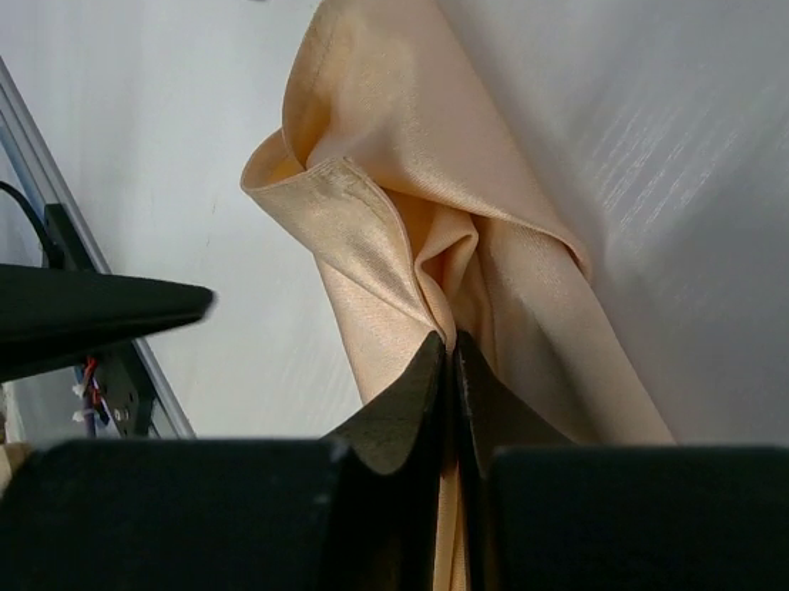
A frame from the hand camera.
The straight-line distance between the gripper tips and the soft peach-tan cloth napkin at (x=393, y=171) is 49 millimeters.
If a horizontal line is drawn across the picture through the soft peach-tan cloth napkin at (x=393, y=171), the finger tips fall below it.
